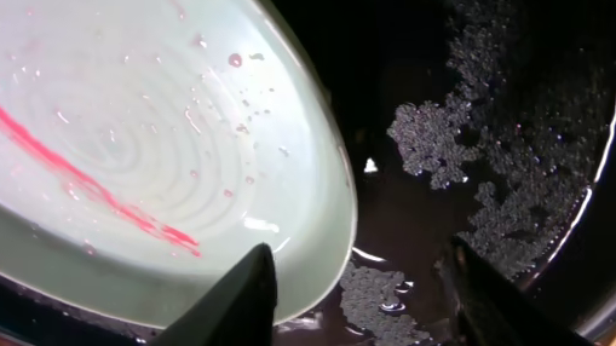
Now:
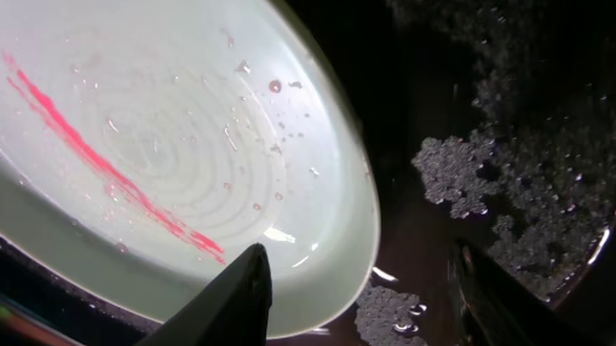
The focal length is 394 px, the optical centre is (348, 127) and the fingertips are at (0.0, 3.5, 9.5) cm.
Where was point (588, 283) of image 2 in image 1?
[574, 245]
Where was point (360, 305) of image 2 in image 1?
[344, 288]
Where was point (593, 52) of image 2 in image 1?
[569, 0]
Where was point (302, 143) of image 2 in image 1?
[269, 121]
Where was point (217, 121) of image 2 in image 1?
[176, 104]
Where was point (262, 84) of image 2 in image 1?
[220, 58]
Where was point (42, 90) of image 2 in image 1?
out of view
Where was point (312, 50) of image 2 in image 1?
[272, 16]
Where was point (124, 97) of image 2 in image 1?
[70, 84]
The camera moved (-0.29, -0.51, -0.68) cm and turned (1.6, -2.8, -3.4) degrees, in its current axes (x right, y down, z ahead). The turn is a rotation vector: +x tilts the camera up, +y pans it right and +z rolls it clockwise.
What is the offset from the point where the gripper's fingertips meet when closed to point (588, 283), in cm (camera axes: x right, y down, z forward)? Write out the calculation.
Match in image 1: (574, 245)
Lens distortion: small
Corrected for the turn = (574, 245) rotated by (-1.6, 2.8, 3.4) degrees = (595, 275)
Disparity in y = 275 - 283 = -8 px, too small to triangulate
Depth ≈ 12.5 cm
Right of the camera = (x - centre x) · depth / focal length = (588 - 348) · 12.5 / 394 = 7.6 cm
Down from the camera = (y - centre y) · depth / focal length = (283 - 127) · 12.5 / 394 = 4.9 cm
From the fingertips = (right, down, depth) - fingertips = (7.6, 4.9, 12.5) - (0.0, 3.5, 9.5) = (7.6, 1.4, 3.0) cm
Would closing now pinch that exact spot? no
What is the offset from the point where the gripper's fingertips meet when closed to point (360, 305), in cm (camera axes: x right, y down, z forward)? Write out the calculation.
Match in image 1: (344, 288)
Lens distortion: small
Corrected for the turn = (344, 288) rotated by (-1.6, 2.8, 3.4) degrees = (353, 301)
Disparity in x = 353 - 360 = -7 px, too small to triangulate
Depth ≈ 16.9 cm
Right of the camera = (x - centre x) · depth / focal length = (360 - 348) · 16.9 / 394 = 0.5 cm
Down from the camera = (y - centre y) · depth / focal length = (305 - 127) · 16.9 / 394 = 7.6 cm
From the fingertips = (right, down, depth) - fingertips = (0.5, 7.6, 16.9) - (0.0, 3.5, 9.5) = (0.5, 4.1, 7.4) cm
Would closing now pinch that exact spot? no
